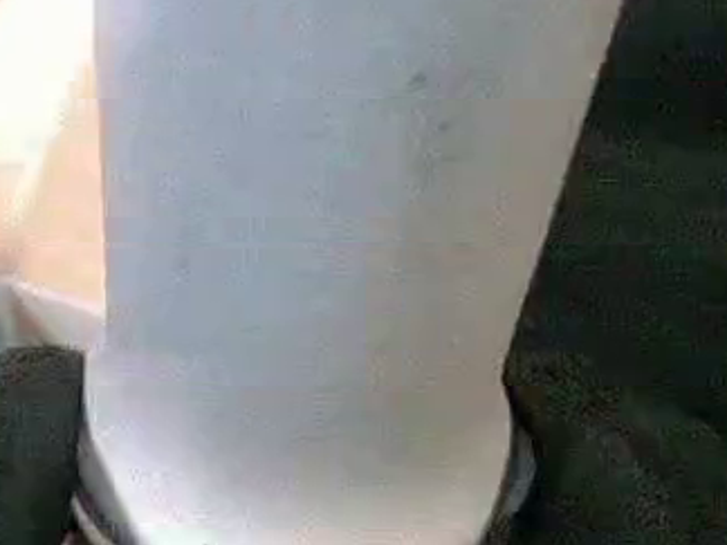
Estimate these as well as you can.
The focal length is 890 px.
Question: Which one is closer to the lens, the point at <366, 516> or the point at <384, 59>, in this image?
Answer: the point at <384, 59>

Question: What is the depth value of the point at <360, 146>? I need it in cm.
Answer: 6.1 cm

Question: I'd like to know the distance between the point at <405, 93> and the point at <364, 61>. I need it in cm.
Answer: 0.3 cm

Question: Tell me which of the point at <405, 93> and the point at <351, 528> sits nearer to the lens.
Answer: the point at <405, 93>

